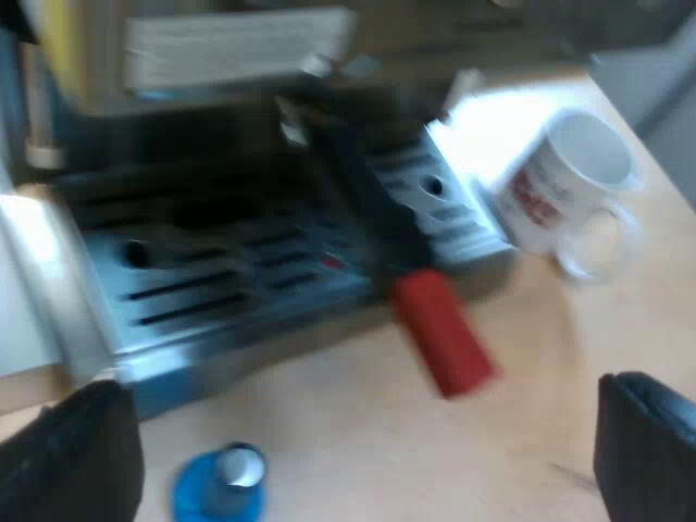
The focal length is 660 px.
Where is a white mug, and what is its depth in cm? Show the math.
Pixel: (571, 178)
Edges: (544, 252), (623, 143)
Size in the image = sqrt((623 - 544)^2 + (252 - 143)^2) = 135 px
Actual size: about 10.6 cm
Depth = focal length * actual size / size in the image = 660 * 10.6 / 135 = 51.8 cm
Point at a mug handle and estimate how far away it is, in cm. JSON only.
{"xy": [567, 245], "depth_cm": 56.5}
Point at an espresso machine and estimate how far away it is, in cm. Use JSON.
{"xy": [194, 249], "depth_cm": 38.1}
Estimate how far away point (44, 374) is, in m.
0.332
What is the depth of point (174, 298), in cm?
36.1
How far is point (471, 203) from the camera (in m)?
0.483
